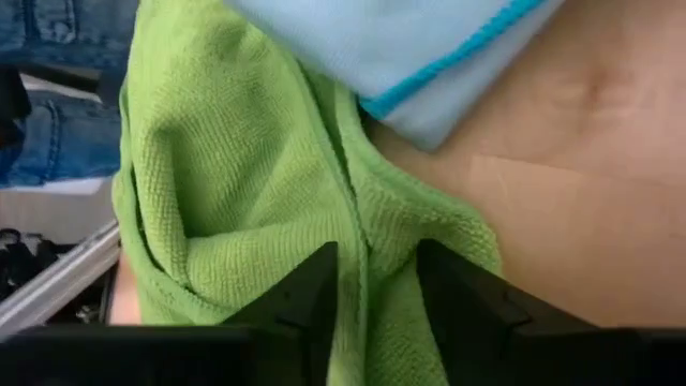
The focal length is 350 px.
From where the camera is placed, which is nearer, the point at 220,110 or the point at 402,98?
the point at 402,98

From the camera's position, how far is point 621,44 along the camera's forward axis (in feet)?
0.277

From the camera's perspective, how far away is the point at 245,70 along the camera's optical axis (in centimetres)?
13.3

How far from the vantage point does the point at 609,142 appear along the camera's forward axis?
0.085m

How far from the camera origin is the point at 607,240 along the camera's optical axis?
0.277 feet

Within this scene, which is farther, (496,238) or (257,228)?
(257,228)

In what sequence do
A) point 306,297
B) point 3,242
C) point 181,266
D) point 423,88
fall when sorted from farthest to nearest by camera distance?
1. point 3,242
2. point 181,266
3. point 423,88
4. point 306,297

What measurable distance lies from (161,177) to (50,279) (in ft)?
0.610

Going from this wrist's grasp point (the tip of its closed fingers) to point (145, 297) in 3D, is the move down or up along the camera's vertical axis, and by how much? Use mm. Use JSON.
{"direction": "down", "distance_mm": 22}

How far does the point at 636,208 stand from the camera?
0.081 meters

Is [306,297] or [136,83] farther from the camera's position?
[136,83]

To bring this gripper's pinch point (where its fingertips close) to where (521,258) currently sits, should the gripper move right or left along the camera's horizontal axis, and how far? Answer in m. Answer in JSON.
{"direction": "right", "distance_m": 0.039}

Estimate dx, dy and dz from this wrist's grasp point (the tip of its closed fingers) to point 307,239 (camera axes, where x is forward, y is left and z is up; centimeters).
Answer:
(0.2, 2.3, 0.4)

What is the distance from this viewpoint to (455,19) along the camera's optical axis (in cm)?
8.3

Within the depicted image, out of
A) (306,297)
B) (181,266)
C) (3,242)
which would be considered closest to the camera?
(306,297)

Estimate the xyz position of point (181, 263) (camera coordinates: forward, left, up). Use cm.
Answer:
(11.9, 5.6, -2.4)

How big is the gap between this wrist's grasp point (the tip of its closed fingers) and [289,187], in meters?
0.038

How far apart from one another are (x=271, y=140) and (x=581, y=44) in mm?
99

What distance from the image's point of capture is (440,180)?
4.35 inches

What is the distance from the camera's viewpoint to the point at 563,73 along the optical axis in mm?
92

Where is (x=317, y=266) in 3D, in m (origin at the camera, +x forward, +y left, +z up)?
(0.085, 0.006, -0.017)

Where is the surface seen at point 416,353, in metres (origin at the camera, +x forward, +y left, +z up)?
(0.099, -0.021, -0.046)

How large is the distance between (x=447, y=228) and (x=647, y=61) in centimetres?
6.2

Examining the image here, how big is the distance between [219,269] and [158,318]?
0.138ft

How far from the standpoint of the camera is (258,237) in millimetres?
116

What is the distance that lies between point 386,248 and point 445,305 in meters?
0.024
